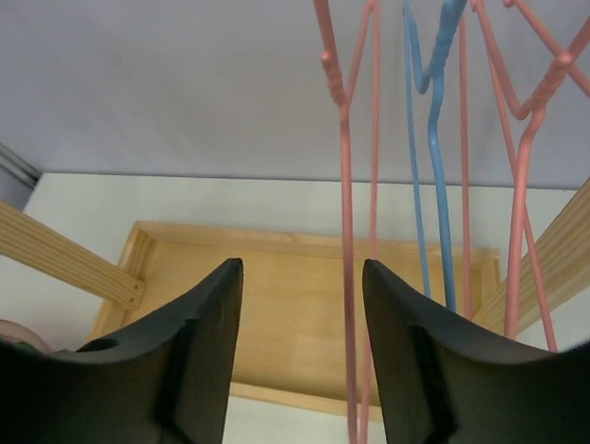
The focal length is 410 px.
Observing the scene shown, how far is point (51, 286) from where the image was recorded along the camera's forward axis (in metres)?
0.725

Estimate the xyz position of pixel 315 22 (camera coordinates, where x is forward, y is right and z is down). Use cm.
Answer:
(43.5, 2.3, -21.6)

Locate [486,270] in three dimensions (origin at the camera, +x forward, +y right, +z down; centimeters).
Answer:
(54.6, 26.1, 6.6)

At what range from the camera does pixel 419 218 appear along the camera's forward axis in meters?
0.642

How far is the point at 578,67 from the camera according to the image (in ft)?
1.417

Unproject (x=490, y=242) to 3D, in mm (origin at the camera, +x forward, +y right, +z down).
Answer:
(609, 297, 31)

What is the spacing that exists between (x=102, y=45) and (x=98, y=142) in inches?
9.75

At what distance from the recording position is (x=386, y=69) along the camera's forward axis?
47.7 centimetres

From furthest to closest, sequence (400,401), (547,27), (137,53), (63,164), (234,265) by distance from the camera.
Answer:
(63,164), (137,53), (547,27), (234,265), (400,401)

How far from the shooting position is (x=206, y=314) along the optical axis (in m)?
0.096

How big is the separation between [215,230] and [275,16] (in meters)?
0.340

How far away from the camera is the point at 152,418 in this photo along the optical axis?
0.213ft

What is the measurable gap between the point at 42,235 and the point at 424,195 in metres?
0.544

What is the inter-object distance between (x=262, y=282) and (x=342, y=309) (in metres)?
0.133

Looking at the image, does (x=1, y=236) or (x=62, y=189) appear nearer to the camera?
(x=1, y=236)

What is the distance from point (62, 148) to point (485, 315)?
758 millimetres

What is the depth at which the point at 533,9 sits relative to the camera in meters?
0.384

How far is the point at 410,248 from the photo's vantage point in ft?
1.896

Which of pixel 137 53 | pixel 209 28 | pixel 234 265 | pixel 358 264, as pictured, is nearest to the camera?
pixel 234 265

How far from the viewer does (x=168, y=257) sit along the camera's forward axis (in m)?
0.699

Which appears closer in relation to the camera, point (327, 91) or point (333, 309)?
point (327, 91)

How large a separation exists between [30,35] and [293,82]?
0.342 meters

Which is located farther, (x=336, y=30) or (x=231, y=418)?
(x=231, y=418)
